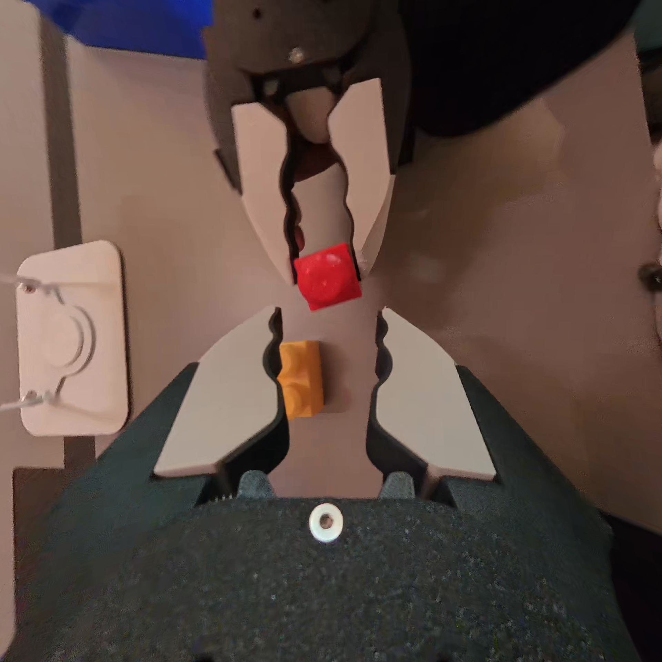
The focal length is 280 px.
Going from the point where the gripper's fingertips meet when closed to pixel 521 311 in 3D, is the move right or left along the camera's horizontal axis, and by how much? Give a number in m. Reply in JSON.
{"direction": "right", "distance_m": 0.158}

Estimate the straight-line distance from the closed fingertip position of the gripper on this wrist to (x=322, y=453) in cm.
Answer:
17.4

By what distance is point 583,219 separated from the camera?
22.0cm

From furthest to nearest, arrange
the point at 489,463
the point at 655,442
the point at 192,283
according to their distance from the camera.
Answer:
the point at 192,283 → the point at 655,442 → the point at 489,463

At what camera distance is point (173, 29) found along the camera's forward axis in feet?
0.895

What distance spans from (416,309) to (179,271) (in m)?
0.256

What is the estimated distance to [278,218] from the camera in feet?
0.491

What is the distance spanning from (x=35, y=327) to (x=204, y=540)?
1.513 feet

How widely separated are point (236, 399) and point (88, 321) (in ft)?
1.176

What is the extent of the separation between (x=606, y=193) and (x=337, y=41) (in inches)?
9.17

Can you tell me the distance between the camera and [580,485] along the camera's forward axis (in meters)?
0.215

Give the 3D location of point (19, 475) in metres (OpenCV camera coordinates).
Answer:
(-0.396, 0.184, 0.353)

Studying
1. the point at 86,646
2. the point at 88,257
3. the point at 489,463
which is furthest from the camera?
the point at 88,257

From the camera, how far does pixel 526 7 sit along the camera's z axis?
21.3 centimetres

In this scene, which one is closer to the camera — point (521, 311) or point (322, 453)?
point (521, 311)

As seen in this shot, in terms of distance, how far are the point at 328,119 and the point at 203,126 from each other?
0.826 ft

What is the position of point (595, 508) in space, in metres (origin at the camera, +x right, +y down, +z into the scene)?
(0.200, 0.134, 0.210)

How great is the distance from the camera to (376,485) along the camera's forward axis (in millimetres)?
252

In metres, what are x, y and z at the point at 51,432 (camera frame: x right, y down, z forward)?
(-0.340, 0.123, 0.337)

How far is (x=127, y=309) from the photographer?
1.058ft

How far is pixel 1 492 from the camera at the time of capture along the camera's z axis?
0.359m

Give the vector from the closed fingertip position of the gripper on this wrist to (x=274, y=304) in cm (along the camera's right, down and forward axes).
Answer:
(-5.6, -1.7, 13.7)

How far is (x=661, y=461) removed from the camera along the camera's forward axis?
0.204 meters

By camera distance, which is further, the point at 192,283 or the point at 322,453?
the point at 192,283

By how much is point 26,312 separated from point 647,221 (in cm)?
64.3

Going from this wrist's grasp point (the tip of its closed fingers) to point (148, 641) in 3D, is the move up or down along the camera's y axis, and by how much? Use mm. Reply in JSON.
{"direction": "down", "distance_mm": 51}
